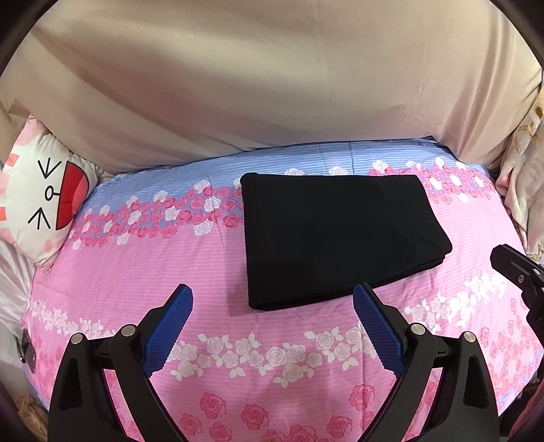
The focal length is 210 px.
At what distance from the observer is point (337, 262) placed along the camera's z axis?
291 millimetres

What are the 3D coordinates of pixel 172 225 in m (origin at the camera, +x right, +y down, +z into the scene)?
(-0.193, -0.004, 0.373)

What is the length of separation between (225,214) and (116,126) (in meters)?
0.319

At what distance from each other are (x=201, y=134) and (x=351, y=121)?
299 mm

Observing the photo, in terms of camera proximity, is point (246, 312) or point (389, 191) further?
point (389, 191)

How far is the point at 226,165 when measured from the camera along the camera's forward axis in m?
0.451

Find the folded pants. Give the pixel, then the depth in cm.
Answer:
(337, 234), 31.9 cm

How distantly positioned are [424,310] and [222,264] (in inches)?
12.49

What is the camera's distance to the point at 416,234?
0.297 meters

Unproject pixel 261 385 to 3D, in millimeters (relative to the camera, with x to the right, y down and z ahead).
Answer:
(-15, 197, 211)

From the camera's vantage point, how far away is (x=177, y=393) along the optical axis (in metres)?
0.203

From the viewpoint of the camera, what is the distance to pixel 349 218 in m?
0.333

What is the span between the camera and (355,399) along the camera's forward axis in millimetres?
183

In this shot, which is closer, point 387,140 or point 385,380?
point 385,380

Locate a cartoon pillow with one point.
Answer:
(41, 200)

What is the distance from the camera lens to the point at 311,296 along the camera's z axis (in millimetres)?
264

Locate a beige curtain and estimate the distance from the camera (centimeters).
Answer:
(272, 84), 27.8 centimeters

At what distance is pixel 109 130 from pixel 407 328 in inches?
21.76

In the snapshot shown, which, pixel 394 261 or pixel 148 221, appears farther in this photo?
pixel 148 221

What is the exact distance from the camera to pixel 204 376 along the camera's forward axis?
0.722 ft
